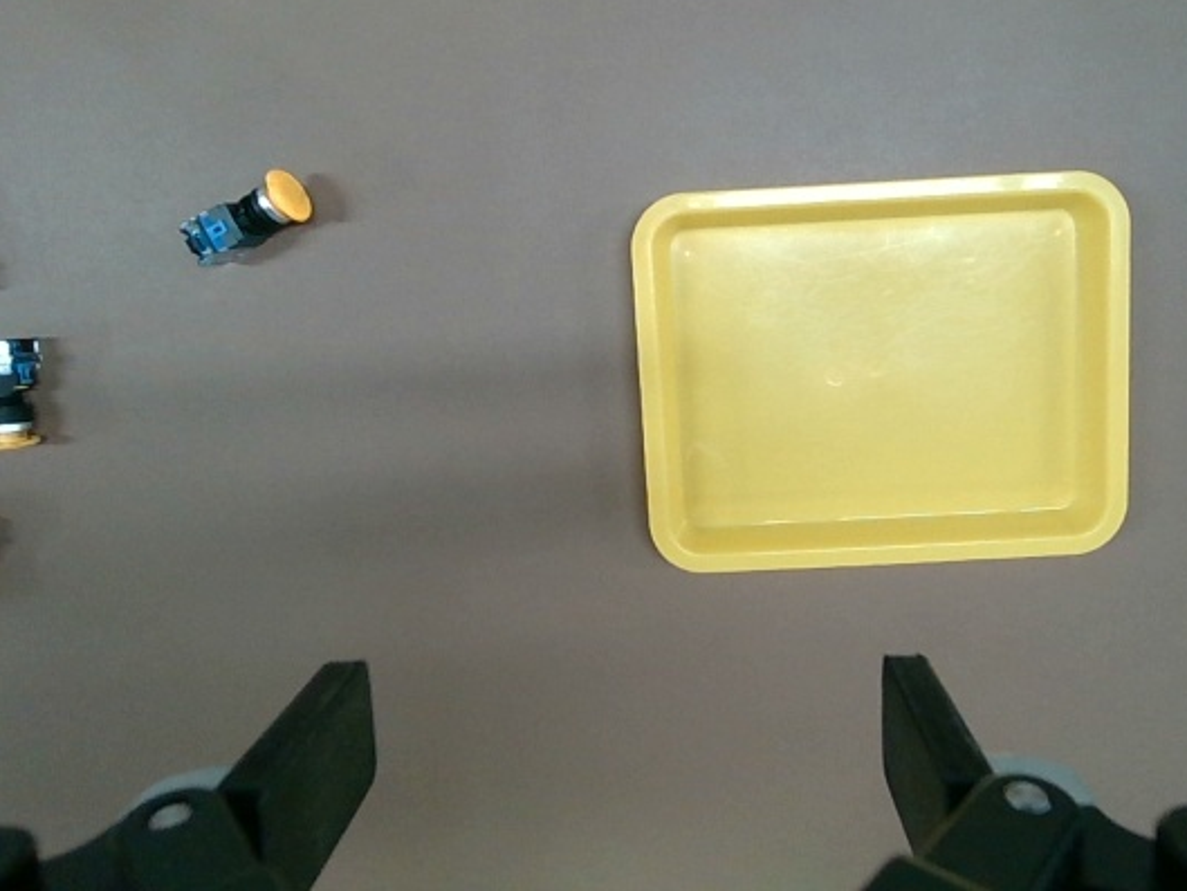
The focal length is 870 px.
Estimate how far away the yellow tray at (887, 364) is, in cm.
60.0
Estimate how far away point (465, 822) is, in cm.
67.2
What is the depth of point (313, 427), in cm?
63.5
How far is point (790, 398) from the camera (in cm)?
62.3
